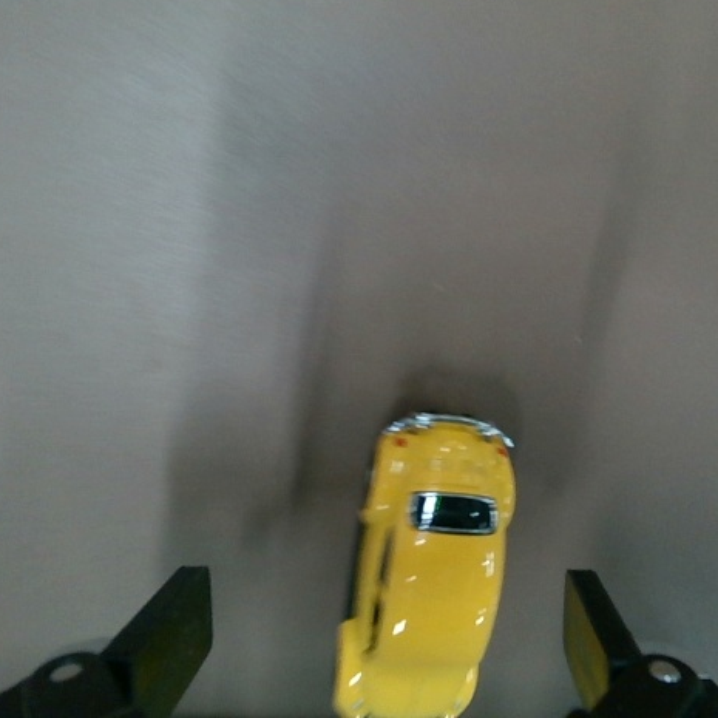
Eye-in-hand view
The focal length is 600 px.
My fingers vs the yellow beetle car at (414, 633): how far apart, left to right in cm?

right by 0.6cm

What is the depth gap between the gripper fingertips and the yellow beetle car at (414, 633), along the approach direction only in cm?

1.0cm

